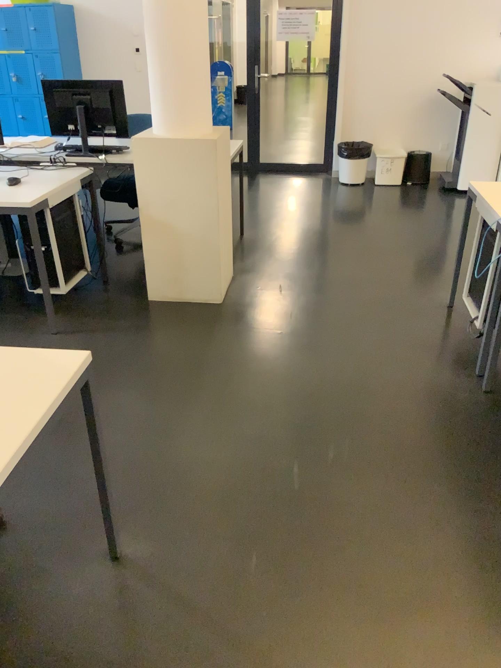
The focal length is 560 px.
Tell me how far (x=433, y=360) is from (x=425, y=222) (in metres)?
2.54

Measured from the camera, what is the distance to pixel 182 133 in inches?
119

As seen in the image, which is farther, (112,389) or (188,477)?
(112,389)

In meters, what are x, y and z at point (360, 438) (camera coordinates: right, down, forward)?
(0.45, 0.45, 2.25)

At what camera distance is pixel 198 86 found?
2963 mm

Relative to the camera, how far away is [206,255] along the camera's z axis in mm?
3326

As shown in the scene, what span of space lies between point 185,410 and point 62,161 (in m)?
2.11

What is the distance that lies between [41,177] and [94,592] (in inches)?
95.8

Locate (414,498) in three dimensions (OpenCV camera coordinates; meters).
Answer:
(0.58, 0.60, 1.95)

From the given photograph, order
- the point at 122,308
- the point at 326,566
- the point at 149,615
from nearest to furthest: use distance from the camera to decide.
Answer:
the point at 149,615, the point at 326,566, the point at 122,308

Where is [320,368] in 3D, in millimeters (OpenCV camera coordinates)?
(351, 202, 2734)

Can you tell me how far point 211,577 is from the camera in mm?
1668

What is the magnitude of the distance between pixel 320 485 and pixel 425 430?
0.56 metres

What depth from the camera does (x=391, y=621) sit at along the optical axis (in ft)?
5.07

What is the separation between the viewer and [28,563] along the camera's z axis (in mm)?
1711

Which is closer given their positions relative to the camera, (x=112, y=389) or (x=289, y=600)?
(x=289, y=600)

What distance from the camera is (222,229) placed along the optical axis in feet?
11.0

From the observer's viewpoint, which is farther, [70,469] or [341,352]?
[341,352]

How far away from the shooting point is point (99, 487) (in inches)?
62.7

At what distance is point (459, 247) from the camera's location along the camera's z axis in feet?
10.4

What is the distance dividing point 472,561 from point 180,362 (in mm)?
1583

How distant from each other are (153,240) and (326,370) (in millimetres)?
1296

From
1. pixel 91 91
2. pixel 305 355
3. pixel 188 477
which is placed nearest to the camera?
pixel 188 477
